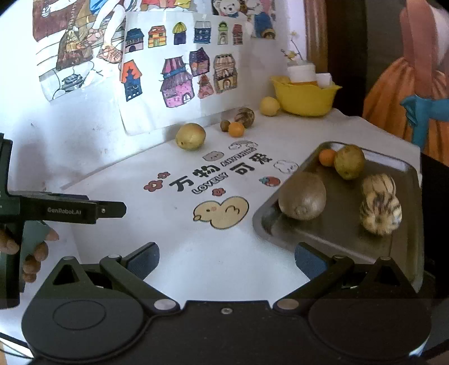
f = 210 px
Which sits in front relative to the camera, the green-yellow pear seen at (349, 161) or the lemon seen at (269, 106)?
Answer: The green-yellow pear.
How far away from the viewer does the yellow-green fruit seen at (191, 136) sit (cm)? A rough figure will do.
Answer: 38 centimetres.
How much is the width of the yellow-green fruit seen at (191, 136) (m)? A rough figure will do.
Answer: 0.05 metres.
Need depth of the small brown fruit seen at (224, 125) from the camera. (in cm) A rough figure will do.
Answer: 47 centimetres.
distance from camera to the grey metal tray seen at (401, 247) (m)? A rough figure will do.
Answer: 0.18 metres.
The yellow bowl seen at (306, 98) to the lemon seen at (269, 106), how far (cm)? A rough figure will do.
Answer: 10 centimetres.
